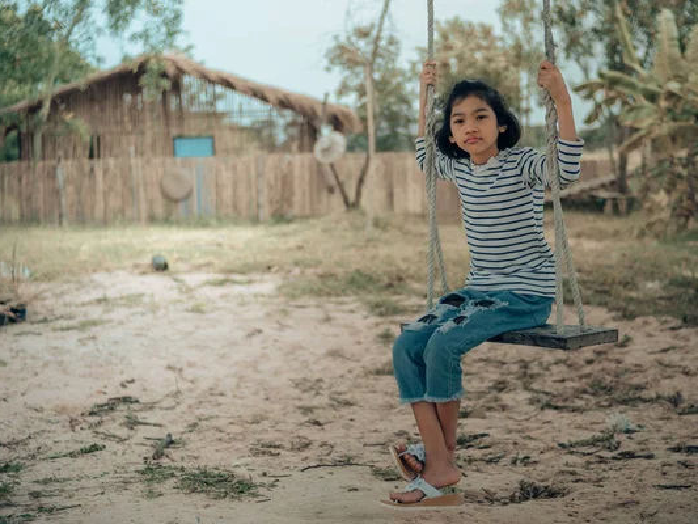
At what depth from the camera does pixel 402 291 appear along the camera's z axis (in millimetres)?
8878

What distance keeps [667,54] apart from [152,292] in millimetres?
6699

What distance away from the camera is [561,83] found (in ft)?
10.2

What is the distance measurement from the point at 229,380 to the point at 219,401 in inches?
18.4

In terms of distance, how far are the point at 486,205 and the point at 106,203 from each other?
56.3 feet

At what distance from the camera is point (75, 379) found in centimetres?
578

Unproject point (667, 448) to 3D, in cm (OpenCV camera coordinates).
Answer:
(157, 92, 419)

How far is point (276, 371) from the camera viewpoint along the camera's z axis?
6.13 meters

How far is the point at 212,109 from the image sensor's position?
21113 mm

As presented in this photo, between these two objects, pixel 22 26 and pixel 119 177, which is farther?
pixel 119 177

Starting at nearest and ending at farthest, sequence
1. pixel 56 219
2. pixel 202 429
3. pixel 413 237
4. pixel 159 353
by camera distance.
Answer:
pixel 202 429, pixel 159 353, pixel 413 237, pixel 56 219

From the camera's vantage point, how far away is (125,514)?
3278mm

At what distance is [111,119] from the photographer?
21.1 meters

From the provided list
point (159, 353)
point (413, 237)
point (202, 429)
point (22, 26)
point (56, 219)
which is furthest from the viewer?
point (56, 219)

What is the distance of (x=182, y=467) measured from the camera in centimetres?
411

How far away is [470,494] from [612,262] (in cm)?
707

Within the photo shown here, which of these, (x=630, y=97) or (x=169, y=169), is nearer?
(x=630, y=97)

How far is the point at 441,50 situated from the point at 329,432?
2294 centimetres

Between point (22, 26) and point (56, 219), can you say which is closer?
point (22, 26)

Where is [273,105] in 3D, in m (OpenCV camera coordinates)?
(-1.86, -3.84, 20.88)

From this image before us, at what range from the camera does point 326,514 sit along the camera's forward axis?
323 centimetres

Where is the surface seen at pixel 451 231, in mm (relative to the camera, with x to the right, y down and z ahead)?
(1996, -602, 16606)

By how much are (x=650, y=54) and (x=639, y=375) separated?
48.6 feet
